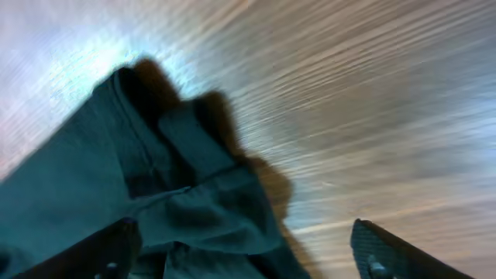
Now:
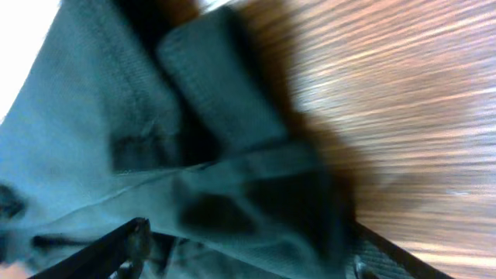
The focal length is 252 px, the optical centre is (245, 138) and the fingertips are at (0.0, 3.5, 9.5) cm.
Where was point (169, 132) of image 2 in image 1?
[164, 169]
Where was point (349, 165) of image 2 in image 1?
[273, 176]
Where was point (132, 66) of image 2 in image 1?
[142, 133]
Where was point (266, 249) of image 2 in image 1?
[231, 234]
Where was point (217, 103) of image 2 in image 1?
[193, 150]
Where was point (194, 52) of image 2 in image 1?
[181, 123]
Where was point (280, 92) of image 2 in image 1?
[228, 141]
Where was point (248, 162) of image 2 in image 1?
[214, 182]
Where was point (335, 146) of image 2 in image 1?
[263, 167]
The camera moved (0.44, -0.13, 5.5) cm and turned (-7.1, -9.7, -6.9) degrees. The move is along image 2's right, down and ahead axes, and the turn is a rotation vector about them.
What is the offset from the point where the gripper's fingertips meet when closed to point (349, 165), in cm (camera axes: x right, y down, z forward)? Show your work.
In image 1: (273, 176)
Lens distortion: small
Without the rotation = (273, 176) rotated by (7.1, 9.7, 6.9) degrees = (314, 151)
Disparity in x = 314 - 349 = -35 px
Pixels from centre = 314 - 245 = 69 px
Depth = (focal length · move right - pixels from centre · move ahead) / disparity = (252 · 0.44 - 69 · 5.5) / (-35) = (110.88 - 379.5) / (-35) = -268.62 / (-35) = 7.7 cm
Right of the camera = (x - centre x) · depth / focal length = (349 - 245) · 7.7 / 252 = 3.2 cm
Down from the camera = (y - centre y) · depth / focal length = (165 - 138) · 7.7 / 252 = 0.8 cm
Offset = (right, down, depth) - fingertips = (3.2, 0.8, 7.7) - (0.0, 3.5, 9.5) = (3.2, -2.7, -1.8) cm
Between the fingers? no
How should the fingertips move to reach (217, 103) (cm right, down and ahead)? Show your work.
In image 1: (193, 150)
Lens distortion: small
Without the rotation = (193, 150) rotated by (7.1, 9.7, 6.9) degrees = (237, 115)
Disparity in x = 237 - 217 = 20 px
Pixels from centre = 237 - 245 = -8 px
Depth = (focal length · move right - pixels from centre · move ahead) / disparity = (252 · 0.44 - (-8) · 5.5) / 20 = (110.88 - (-44)) / 20 = 154.88 / 20 = 7.7 cm
Right of the camera = (x - centre x) · depth / focal length = (217 - 245) · 7.7 / 252 = -0.9 cm
Down from the camera = (y - centre y) · depth / focal length = (103 - 138) · 7.7 / 252 = -1.1 cm
Offset = (right, down, depth) - fingertips = (-0.9, -1.1, 7.7) - (0.0, 3.5, 9.5) = (-0.9, -4.6, -1.8) cm
Between the fingers? no
